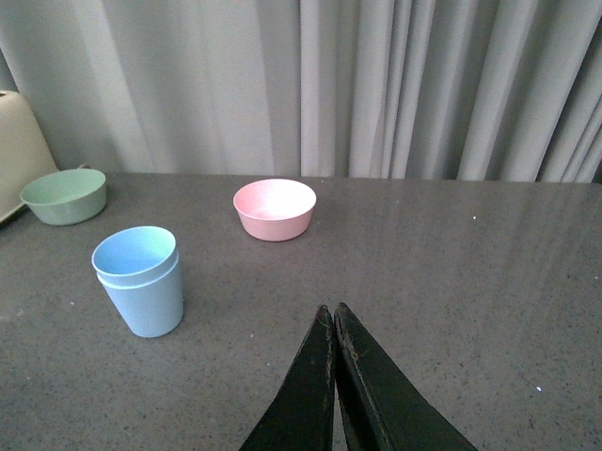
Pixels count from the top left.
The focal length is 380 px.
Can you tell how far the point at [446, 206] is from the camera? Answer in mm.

approx. 619 mm

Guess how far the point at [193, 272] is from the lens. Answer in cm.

approx. 47.7 cm

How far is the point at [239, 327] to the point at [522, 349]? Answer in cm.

approx. 29.3 cm

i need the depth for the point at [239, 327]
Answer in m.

approx. 0.401 m

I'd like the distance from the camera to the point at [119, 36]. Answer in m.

approx. 0.585 m

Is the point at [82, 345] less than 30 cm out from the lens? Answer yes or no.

no

